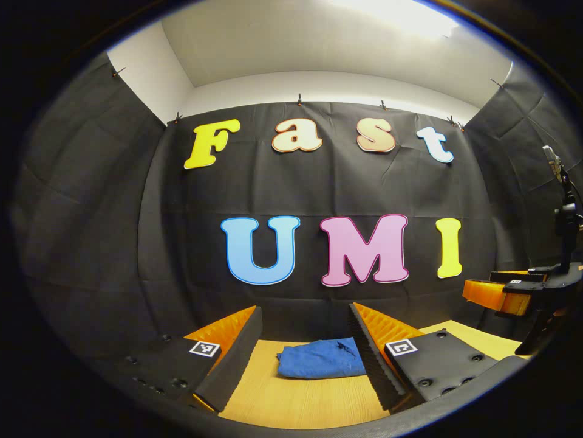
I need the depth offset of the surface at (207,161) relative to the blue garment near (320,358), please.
It's 356 mm deeper.
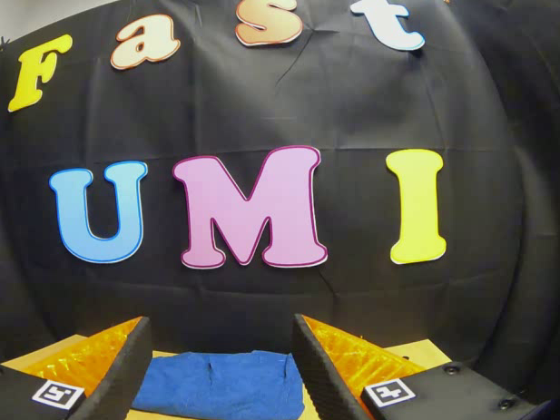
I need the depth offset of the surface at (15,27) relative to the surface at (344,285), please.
It's 225 mm deeper.
